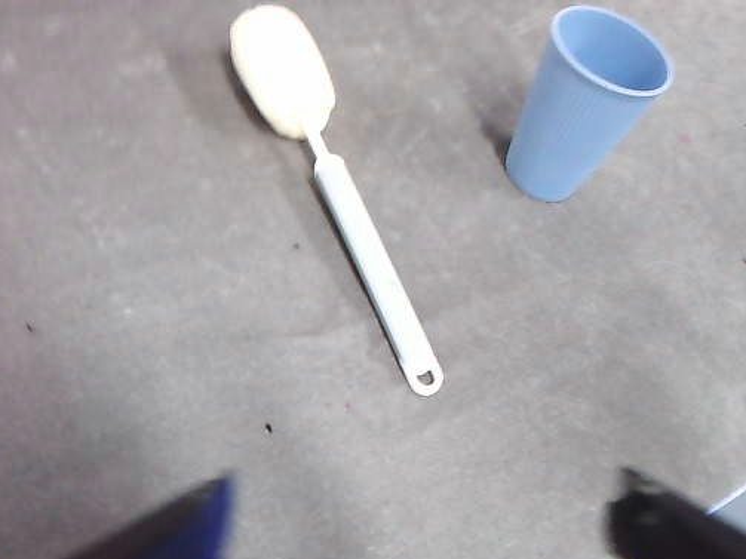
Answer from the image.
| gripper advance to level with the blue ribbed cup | 32.3 centimetres. |
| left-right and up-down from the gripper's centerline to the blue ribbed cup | Right by 10.3 centimetres; up by 8.0 centimetres. |
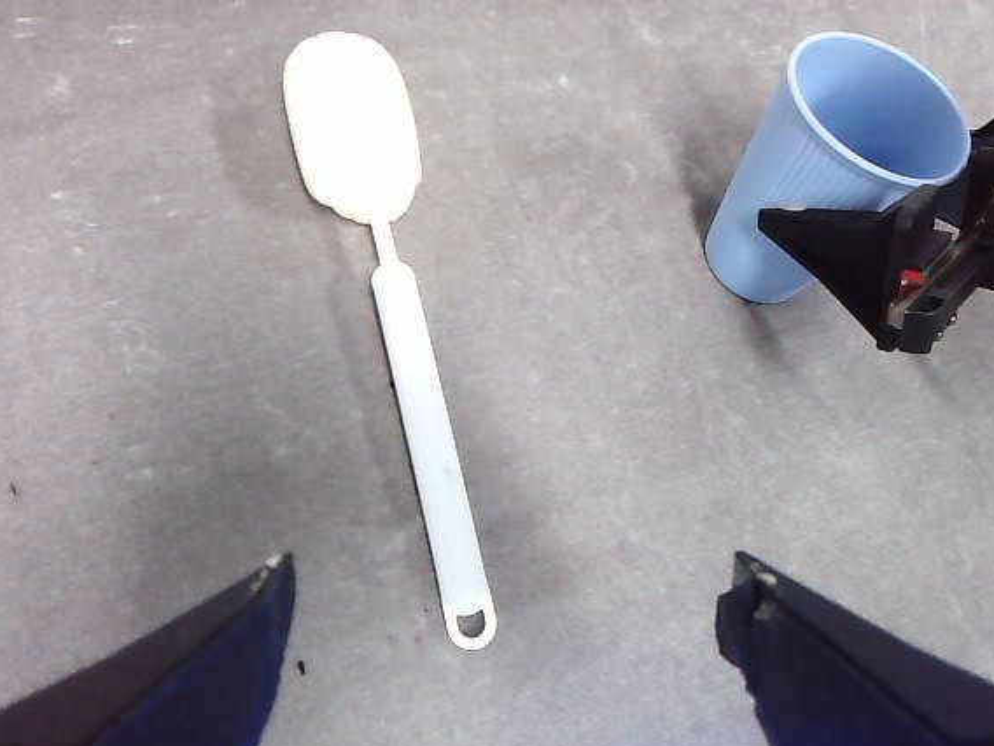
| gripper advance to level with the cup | 29.4 centimetres. |
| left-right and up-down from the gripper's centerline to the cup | Right by 16.3 centimetres; up by 6.9 centimetres. |
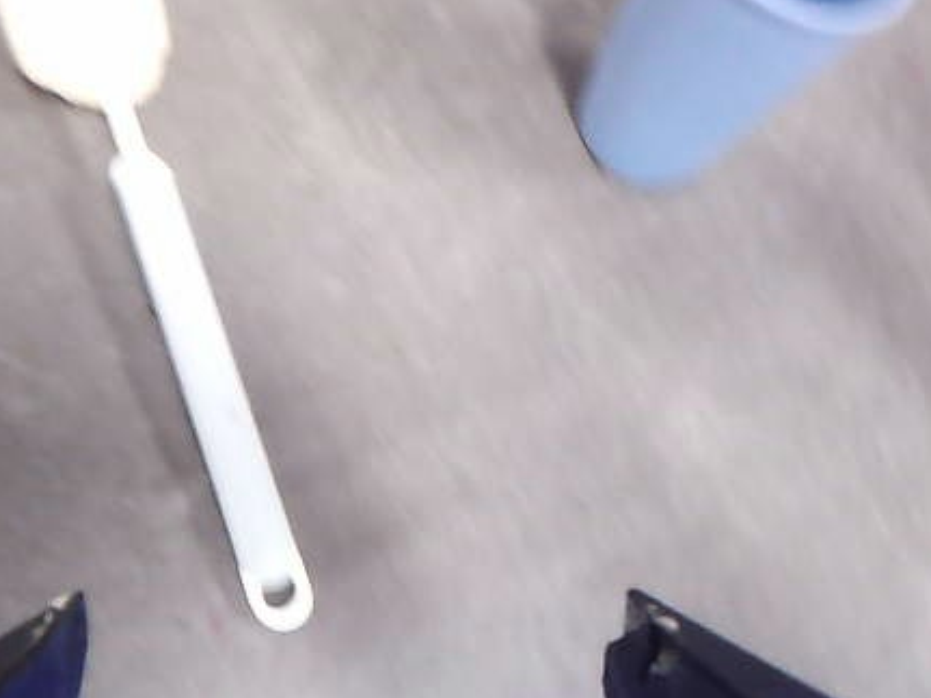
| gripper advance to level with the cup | 21.8 centimetres. |
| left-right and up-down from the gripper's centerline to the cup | Right by 11.8 centimetres; up by 8.8 centimetres. |
